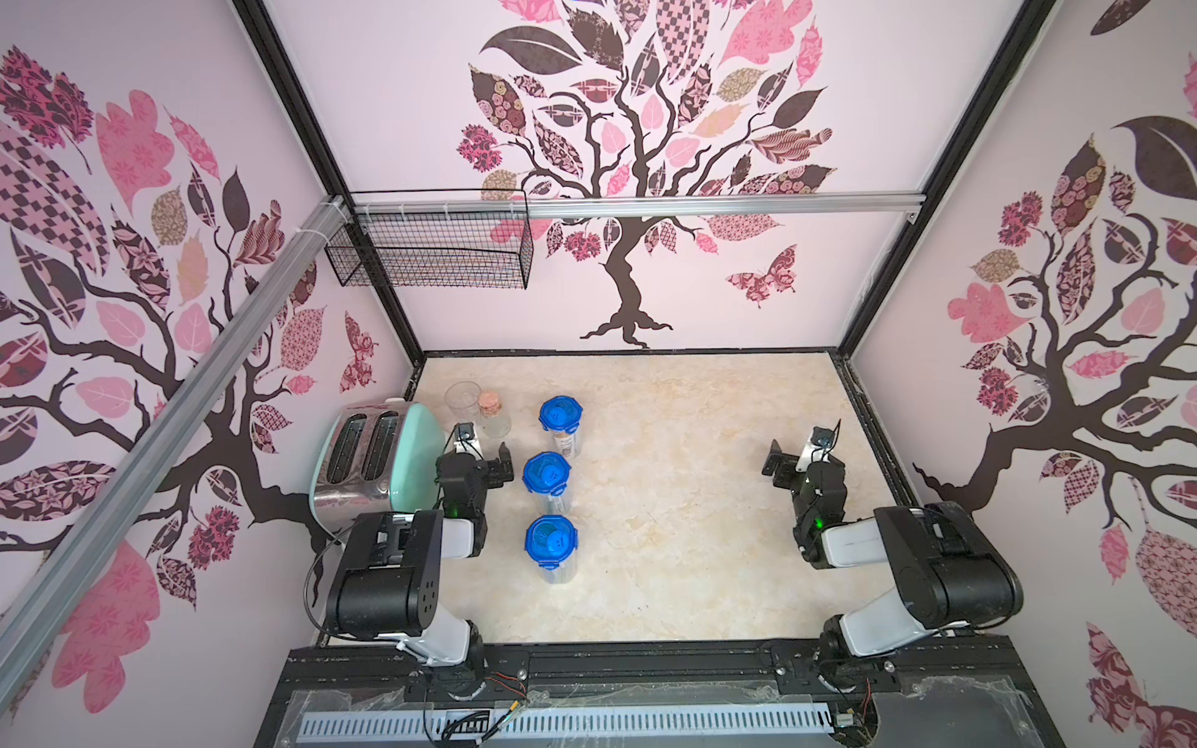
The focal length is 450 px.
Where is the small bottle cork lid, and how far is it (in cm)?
(490, 403), 99.1 cm
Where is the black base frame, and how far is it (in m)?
(762, 672), 0.764 m
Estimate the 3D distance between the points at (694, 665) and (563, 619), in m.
0.24
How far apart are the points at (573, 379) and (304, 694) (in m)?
0.81
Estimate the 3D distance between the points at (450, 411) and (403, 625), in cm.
62.8
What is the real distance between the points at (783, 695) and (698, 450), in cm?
48.1
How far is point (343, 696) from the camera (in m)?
0.74
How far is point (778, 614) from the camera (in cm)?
81.5
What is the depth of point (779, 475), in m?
0.86
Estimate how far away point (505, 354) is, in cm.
125.2
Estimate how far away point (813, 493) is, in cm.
73.3
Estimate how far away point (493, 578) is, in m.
0.86
